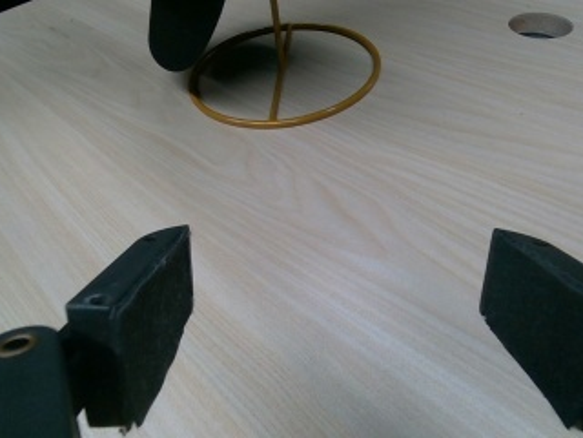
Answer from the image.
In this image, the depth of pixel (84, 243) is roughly 235 mm.
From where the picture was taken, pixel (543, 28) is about 336 mm away.
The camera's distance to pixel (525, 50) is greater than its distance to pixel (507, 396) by 157 mm.
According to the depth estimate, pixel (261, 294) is 198 mm from the camera.
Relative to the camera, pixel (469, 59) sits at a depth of 311 mm.
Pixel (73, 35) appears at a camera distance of 433 mm.
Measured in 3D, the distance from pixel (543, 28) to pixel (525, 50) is 51 mm.
